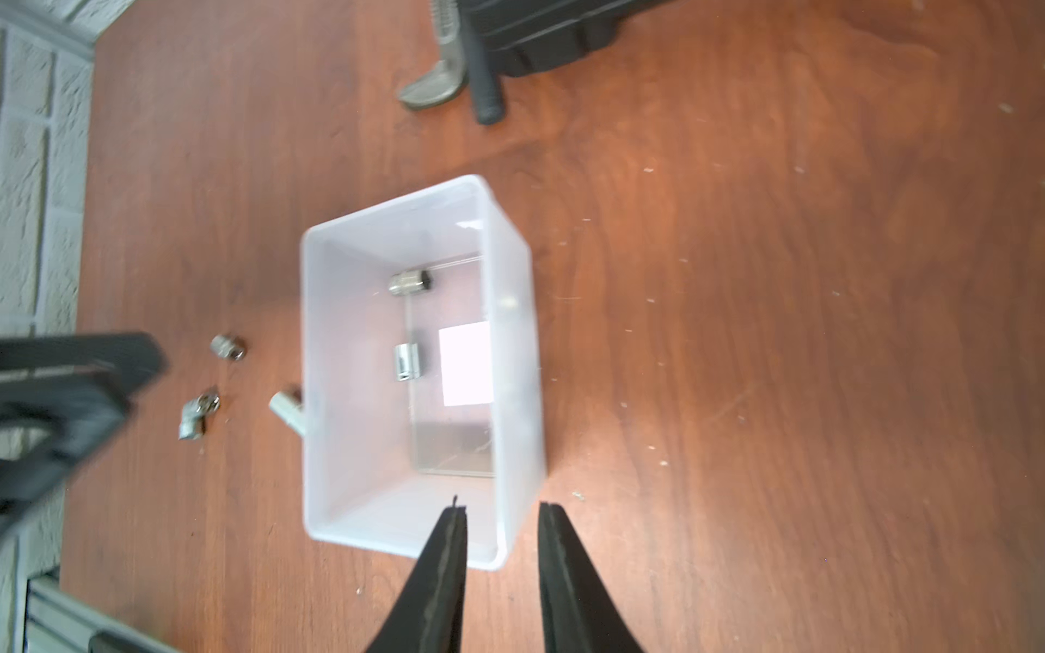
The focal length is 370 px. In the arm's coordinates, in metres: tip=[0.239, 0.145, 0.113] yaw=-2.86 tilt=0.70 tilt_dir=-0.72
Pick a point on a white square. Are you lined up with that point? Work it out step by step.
White square: pixel (462, 341)
Going straight down, the gripper lands at: (591, 446)
Gap right in the image ≈ -0.077 m
Gap up in the image ≈ 0.053 m
Image right, in the arm's axes = (cos(yaw), sin(yaw)) = (cos(-2.86), sin(-2.86)) = (-0.961, -0.278)
Image up, in the arm's axes = (-sin(yaw), cos(yaw)) = (0.278, -0.961)
Move = gap right × image right + gap up × image up = -0.077 × (-0.961, -0.278) + 0.053 × (0.278, -0.961) = (0.089, -0.030) m
Goal = tip + move = (0.239, 0.145) + (0.089, -0.030) = (0.328, 0.115) m
Length of the move = √(0.089² + (-0.030)²) = 0.094 m
Lined up (within 0.02 m)? 0.094 ≥ 0.02, so no
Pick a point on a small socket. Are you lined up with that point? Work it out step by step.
Small socket: pixel (226, 345)
Going straight down, the gripper lands at: (591, 446)
Gap right in the image ≈ -0.318 m
Gap up in the image ≈ 0.052 m
Image right, in the arm's axes = (cos(yaw), sin(yaw)) = (cos(-2.86), sin(-2.86)) = (-0.961, -0.278)
Image up, in the arm's axes = (-sin(yaw), cos(yaw)) = (0.278, -0.961)
Move = gap right × image right + gap up × image up = -0.318 × (-0.961, -0.278) + 0.052 × (0.278, -0.961) = (0.320, 0.038) m
Goal = tip + move = (0.239, 0.145) + (0.320, 0.038) = (0.559, 0.183) m
Length of the move = √(0.320² + 0.038²) = 0.322 m
Lined up (within 0.02 m)? 0.322 ≥ 0.02, so no
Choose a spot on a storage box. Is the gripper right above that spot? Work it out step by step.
Storage box: pixel (415, 443)
Going straight down, the gripper lands at: (591, 446)
Gap right in the image ≈ -0.113 m
Gap up in the image ≈ -0.008 m
Image right, in the arm's axes = (cos(yaw), sin(yaw)) = (cos(-2.86), sin(-2.86)) = (-0.961, -0.278)
Image up, in the arm's axes = (-sin(yaw), cos(yaw)) = (0.278, -0.961)
Move = gap right × image right + gap up × image up = -0.113 × (-0.961, -0.278) + (-0.008) × (0.278, -0.961) = (0.106, 0.039) m
Goal = tip + move = (0.239, 0.145) + (0.106, 0.039) = (0.345, 0.184) m
Length of the move = √(0.106² + 0.039²) = 0.113 m
Lined up (within 0.02 m)? 0.113 ≥ 0.02, so no
